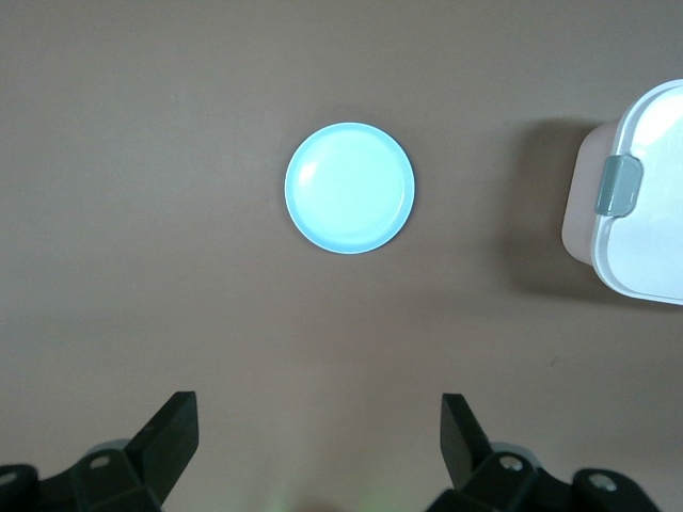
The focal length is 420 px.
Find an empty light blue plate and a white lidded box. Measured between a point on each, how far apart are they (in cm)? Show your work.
Empty light blue plate: at (351, 188), depth ≈ 60.2 cm
White lidded box: at (641, 203), depth ≈ 44.7 cm
Difference across the image ≈ 31.7 cm
Depth difference = 60.2 - 44.7 = 15.5 cm
Straight-line distance = sqrt(difference across the image^2 + depth difference^2) = sqrt(31.7^2 + 15.5^2) = 35.3 cm
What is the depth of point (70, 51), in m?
0.594
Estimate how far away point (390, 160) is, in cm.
59.1
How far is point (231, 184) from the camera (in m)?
0.616
